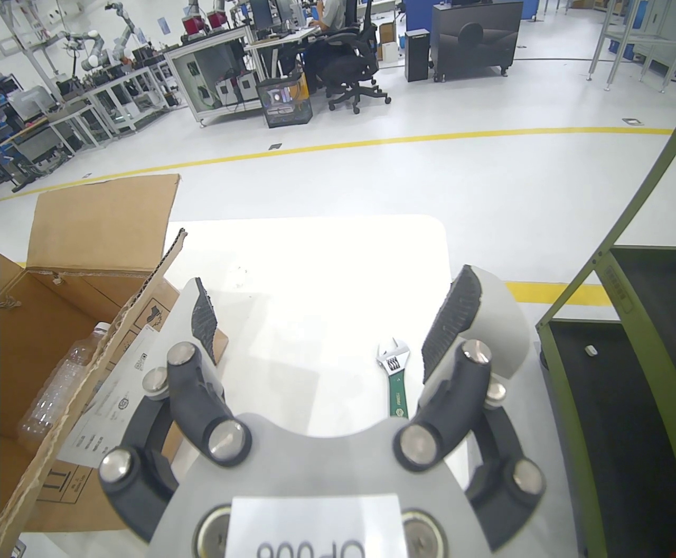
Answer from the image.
Prompt: Range to the green-handled wrench @ <395, 377>? Report lengths in meters. Number only.
Response: 0.30

Prompt: Range to the surface at <585, 202>? Report lengths in meters. Number only.
Response: 1.22

Prompt: Range to the surface at <193, 55>? Report lengths in meters. Number only.
Response: 2.73

Prompt: Range to the surface at <161, 42>? Report lengths in meters. Number only.
Response: 4.11

Prompt: Range to the surface at <567, 107>? Report lengths in meters. Number only.
Response: 1.88

Prompt: Range to the surface at <251, 135>? Report lengths in meters. Number only.
Response: 2.69

